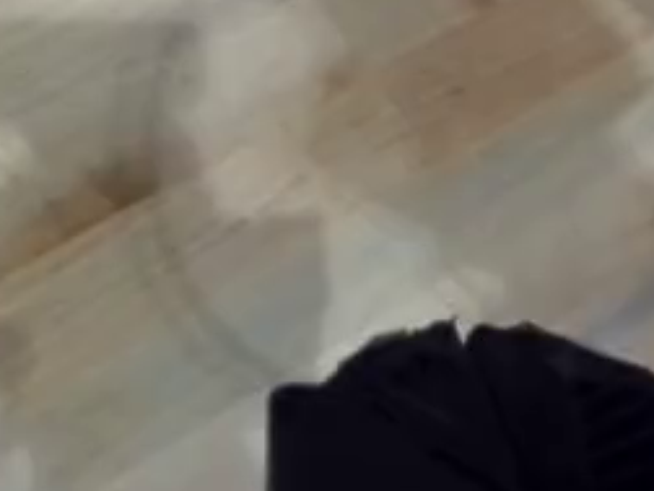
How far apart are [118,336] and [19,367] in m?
0.039

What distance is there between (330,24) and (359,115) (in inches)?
1.48

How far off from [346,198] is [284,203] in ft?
0.088

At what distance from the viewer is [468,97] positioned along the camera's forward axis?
1.324 feet

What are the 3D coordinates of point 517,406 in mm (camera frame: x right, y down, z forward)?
(33, 28, 170)

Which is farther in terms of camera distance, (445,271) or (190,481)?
(445,271)

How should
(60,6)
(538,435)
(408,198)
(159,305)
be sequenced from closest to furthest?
(538,435) < (60,6) < (159,305) < (408,198)

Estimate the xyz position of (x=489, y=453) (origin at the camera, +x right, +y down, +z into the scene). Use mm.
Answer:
(26, 34, 155)

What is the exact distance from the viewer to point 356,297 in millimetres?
394

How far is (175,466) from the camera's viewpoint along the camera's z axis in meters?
0.373

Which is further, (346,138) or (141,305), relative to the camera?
(346,138)

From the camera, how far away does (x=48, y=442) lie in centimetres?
35.4

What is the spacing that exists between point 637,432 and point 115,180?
0.238 m

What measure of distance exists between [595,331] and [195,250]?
0.619 feet

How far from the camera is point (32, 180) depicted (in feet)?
1.126

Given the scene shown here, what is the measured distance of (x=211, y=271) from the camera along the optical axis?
0.371 metres

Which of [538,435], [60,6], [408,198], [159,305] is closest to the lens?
[538,435]

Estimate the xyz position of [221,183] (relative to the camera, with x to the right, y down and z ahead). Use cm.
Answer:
(-4.1, -2.4, 36.9)

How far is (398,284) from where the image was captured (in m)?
0.400

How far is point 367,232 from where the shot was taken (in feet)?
1.289

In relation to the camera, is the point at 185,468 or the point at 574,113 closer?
the point at 185,468

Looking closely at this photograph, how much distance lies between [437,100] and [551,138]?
57 millimetres

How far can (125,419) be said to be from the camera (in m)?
0.364
